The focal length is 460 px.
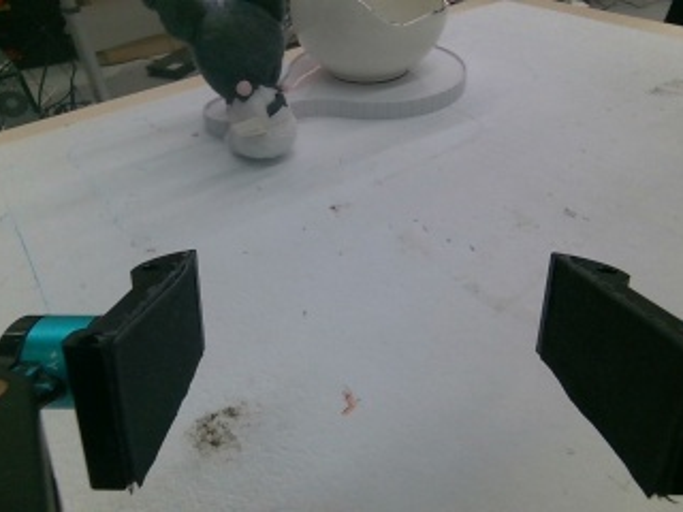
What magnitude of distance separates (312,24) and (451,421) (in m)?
0.322

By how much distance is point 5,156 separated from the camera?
0.354 meters

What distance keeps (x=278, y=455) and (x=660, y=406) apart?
0.141 m

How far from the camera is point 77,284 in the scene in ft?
0.815

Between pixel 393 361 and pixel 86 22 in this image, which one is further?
pixel 86 22

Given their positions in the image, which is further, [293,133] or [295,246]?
[293,133]

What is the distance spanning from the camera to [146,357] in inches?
2.90

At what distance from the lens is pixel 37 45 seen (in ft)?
7.150

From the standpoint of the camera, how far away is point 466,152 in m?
0.344

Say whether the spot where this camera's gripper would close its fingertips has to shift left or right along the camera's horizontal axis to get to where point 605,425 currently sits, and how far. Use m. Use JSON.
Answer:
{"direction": "right", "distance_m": 0.040}

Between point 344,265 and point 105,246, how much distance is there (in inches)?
5.68

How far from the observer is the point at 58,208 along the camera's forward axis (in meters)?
0.301

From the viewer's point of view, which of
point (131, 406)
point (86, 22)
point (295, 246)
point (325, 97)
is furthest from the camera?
point (86, 22)

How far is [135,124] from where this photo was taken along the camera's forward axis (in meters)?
0.391

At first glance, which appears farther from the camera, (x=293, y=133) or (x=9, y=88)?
(x=9, y=88)

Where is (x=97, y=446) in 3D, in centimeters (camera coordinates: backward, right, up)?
(-6.7, -3.6, -2.8)

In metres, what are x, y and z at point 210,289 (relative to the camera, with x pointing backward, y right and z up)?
(-0.245, -0.070, -0.018)

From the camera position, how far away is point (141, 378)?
7.2 cm

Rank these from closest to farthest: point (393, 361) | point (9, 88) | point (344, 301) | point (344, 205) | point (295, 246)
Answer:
1. point (393, 361)
2. point (344, 301)
3. point (295, 246)
4. point (344, 205)
5. point (9, 88)

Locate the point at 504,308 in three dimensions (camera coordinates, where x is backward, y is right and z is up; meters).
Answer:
(-0.232, 0.081, -0.026)

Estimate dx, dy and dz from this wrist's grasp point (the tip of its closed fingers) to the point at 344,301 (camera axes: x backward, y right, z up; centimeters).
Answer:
(-12.3, -0.4, -1.6)

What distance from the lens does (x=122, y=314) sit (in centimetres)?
7.2

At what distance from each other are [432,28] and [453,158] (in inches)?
4.74

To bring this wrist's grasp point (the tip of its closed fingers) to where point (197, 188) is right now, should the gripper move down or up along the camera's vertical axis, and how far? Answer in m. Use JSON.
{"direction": "up", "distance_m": 0.054}

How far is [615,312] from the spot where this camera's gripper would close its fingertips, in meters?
0.053

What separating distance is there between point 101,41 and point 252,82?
5.405ft
